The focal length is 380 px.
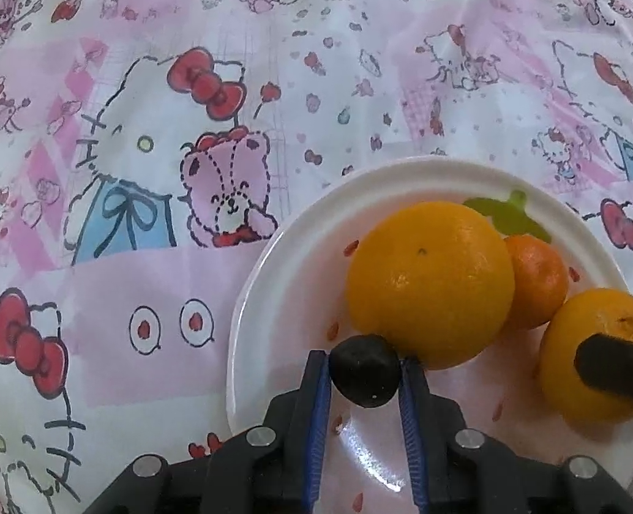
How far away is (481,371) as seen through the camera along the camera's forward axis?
0.153 metres

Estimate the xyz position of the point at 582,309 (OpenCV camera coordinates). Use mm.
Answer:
(104, 20, 121)

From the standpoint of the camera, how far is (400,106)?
19.0cm

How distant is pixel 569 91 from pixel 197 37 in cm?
25.9

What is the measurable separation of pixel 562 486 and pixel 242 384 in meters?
0.103

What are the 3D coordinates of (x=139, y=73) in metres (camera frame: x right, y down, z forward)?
(-0.107, -0.108, 0.187)

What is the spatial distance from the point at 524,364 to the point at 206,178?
6.76 inches

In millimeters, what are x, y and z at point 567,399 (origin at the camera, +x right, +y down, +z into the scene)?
(95, 55, 114)

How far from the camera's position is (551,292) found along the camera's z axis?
0.135 meters

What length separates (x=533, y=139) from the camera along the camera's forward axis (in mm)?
193

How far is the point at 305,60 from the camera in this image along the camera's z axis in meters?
0.186

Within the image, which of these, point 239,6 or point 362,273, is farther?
point 239,6

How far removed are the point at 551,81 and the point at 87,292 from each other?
1.019 feet

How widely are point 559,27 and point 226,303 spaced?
0.345 meters

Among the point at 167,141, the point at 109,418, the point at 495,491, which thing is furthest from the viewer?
the point at 167,141

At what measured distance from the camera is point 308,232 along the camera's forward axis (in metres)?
0.150

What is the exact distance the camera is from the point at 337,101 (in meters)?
0.183

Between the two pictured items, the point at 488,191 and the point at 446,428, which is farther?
the point at 488,191

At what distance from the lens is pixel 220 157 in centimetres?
16.9

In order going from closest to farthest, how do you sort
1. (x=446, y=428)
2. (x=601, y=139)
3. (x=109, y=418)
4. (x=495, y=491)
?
(x=495, y=491)
(x=446, y=428)
(x=109, y=418)
(x=601, y=139)

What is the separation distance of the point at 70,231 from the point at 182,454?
0.353ft

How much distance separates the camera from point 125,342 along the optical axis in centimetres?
13.4

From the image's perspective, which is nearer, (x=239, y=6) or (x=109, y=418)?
(x=109, y=418)
